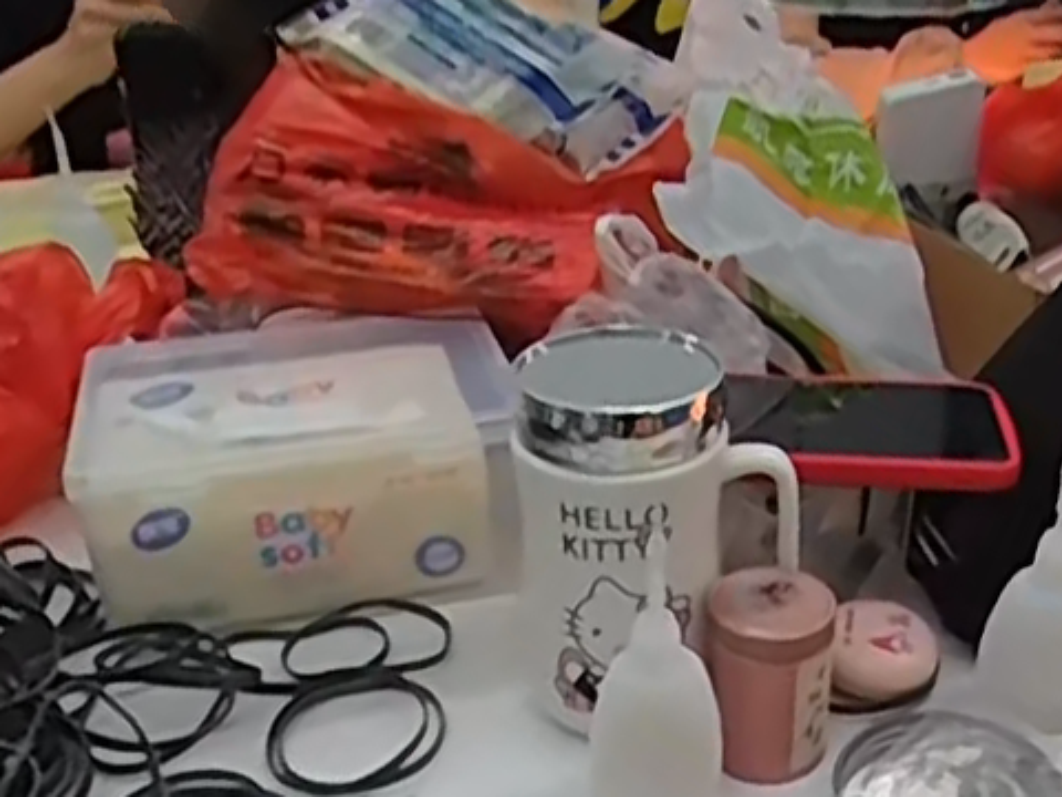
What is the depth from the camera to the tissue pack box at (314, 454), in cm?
60.0
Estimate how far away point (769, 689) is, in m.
0.452
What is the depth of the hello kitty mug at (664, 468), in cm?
48.1
